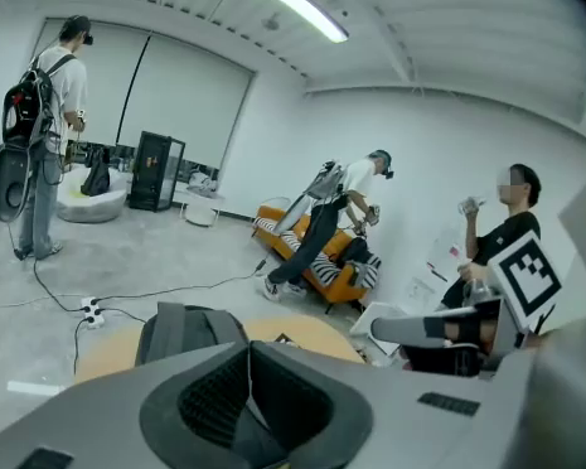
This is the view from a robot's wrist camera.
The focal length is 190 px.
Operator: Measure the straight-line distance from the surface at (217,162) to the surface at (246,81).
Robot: The segment joining the surface at (217,162) and the surface at (246,81) has a length of 57.2 in.
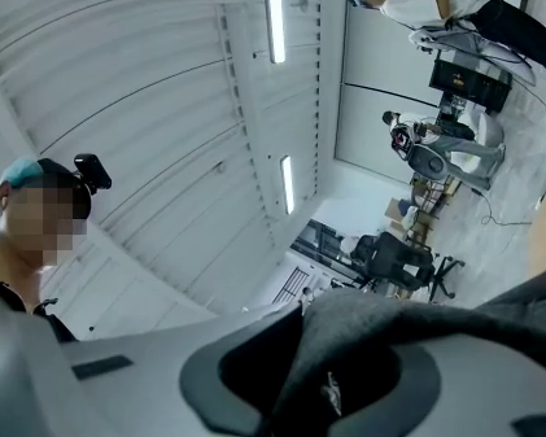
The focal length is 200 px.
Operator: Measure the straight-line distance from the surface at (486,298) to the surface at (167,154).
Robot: The segment joining the surface at (486,298) and the surface at (167,154) has a length of 116.6 in.
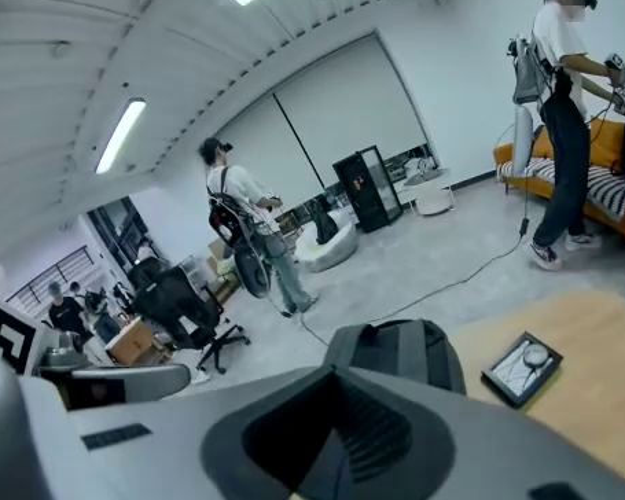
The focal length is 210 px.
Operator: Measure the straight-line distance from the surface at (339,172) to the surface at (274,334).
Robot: The segment joining the surface at (339,172) and the surface at (274,334) has a length of 80.0 in.
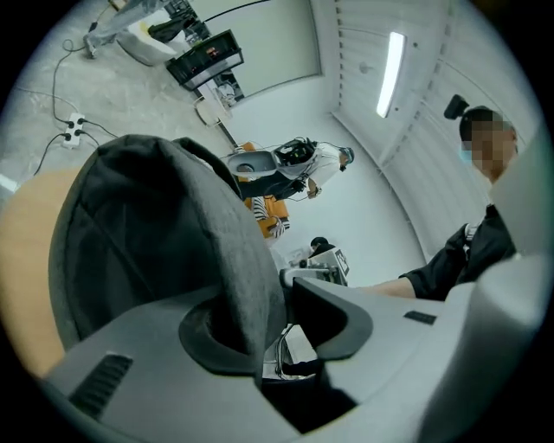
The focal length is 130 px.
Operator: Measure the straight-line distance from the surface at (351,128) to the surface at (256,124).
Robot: The segment joining the surface at (351,128) and the surface at (256,124) has a length of 84.1 in.
